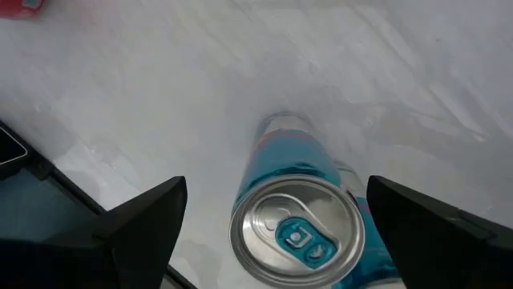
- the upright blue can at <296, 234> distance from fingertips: 1.9 centimeters
